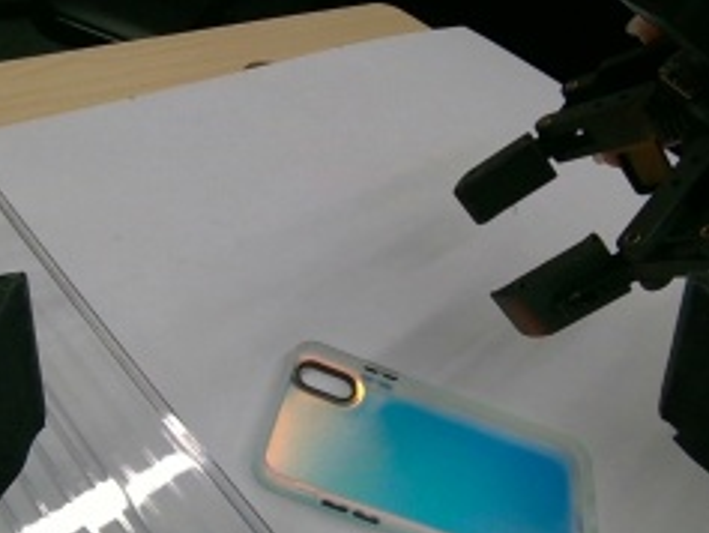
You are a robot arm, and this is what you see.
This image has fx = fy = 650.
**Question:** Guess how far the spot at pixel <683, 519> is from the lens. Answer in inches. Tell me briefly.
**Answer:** It's about 11.9 inches away.

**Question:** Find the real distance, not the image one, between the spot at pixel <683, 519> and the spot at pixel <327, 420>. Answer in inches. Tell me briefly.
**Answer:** Approximately 6.8 inches.

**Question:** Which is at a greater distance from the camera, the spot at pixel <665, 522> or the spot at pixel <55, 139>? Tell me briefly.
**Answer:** The spot at pixel <55, 139> is further away.

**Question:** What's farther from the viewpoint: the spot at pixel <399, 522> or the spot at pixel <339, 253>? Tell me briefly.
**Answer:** The spot at pixel <339, 253>, it's more distant.

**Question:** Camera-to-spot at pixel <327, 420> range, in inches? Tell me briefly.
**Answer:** The spot at pixel <327, 420> sits about 11.0 inches away.

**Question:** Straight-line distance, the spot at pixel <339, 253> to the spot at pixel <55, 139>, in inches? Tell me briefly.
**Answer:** roughly 6.9 inches

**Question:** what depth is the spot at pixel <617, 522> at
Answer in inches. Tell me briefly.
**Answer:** About 11.4 inches from the camera.

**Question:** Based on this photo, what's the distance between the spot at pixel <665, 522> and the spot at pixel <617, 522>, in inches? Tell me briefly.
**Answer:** roughly 1.0 inches

